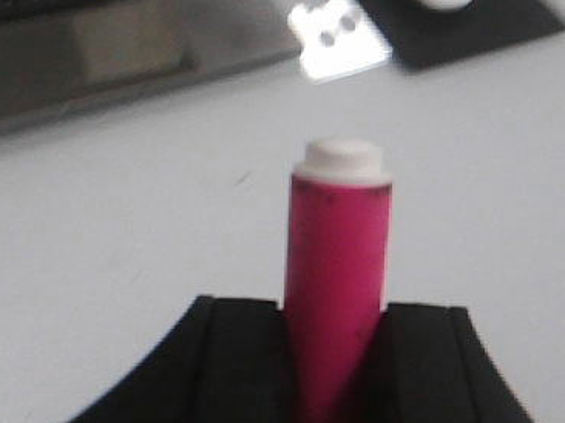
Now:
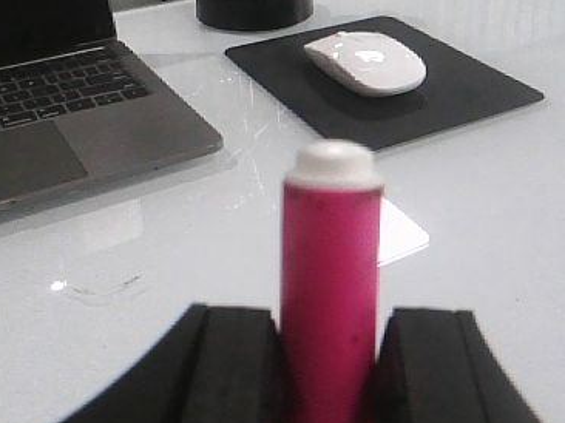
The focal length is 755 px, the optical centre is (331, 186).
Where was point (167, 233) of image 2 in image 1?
[270, 132]
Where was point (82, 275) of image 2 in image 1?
[210, 164]
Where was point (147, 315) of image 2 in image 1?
[266, 207]
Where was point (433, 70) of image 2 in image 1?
out of view
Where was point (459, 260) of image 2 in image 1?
[497, 184]
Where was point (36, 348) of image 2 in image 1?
[188, 225]
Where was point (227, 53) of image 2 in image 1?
out of view
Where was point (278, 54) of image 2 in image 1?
out of view
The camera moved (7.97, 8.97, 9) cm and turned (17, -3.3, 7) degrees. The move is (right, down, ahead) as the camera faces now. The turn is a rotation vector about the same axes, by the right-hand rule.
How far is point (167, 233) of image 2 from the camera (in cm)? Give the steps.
Match in image 1: (270, 132)
Lens distortion: small
With the camera's turn undone = (270, 132) rotated by (-17, 3.3, -7) degrees = (321, 364)
Parallax in x = 321 − 167 = 154 px
Pixels from centre = 321 − 331 = -10 px
Depth = (focal length × move right − pixels from centre × move ahead) ÷ parallax = (755 × 7.97 − (-10) × 9) ÷ 154 = (6017.35 − (-90)) ÷ 154 = 6107.35 ÷ 154 = 39.7 cm
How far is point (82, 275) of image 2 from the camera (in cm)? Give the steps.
Match in image 1: (210, 164)
Lens distortion: small
With the camera's turn undone = (210, 164) rotated by (-17, 3.3, -7) degrees = (263, 405)
Parallax in x = 263 − 82 = 181 px
Pixels from centre = 263 − 331 = -68 px
Depth = (focal length × move right − pixels from centre × move ahead) ÷ parallax = (755 × 7.97 − (-68) × 9) ÷ 181 = (6017.35 − (-612)) ÷ 181 = 6629.35 ÷ 181 = 36.6 cm
